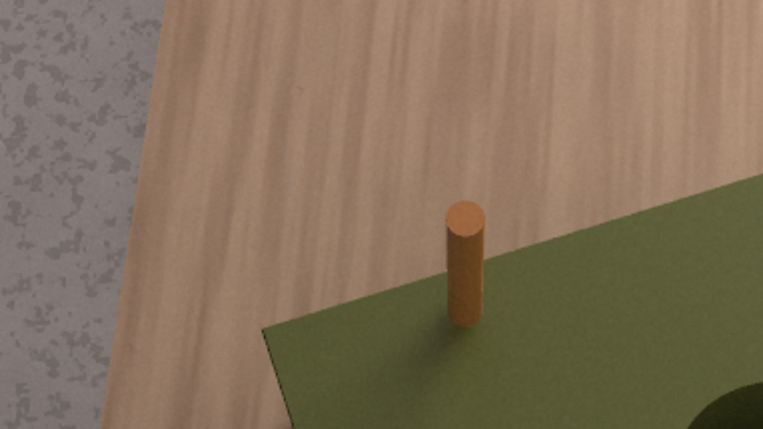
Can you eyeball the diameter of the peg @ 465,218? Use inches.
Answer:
~0.3 inches.
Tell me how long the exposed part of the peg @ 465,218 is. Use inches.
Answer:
~2.1 inches.
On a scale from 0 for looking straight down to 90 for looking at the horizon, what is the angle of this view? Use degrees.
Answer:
~25 degrees.
